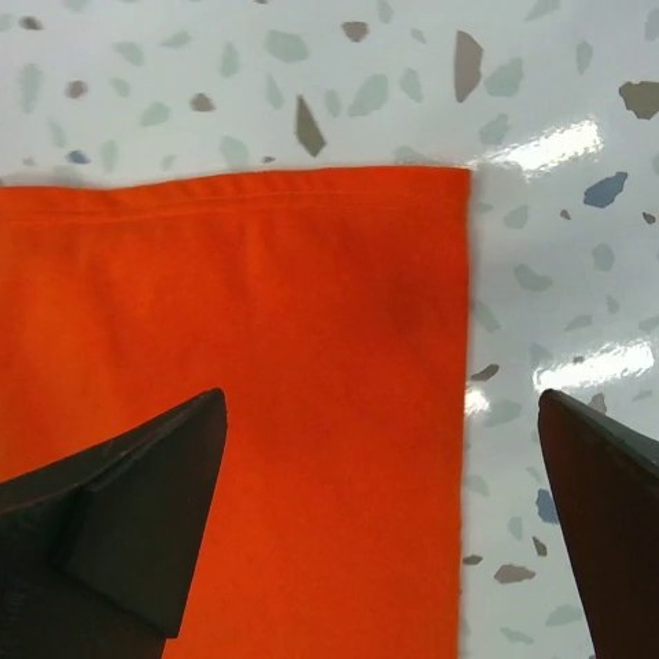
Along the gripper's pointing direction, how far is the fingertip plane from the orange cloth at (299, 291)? 10 cm
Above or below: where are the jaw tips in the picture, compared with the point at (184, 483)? above
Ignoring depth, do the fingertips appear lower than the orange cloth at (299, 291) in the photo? yes
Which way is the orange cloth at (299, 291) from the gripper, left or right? left
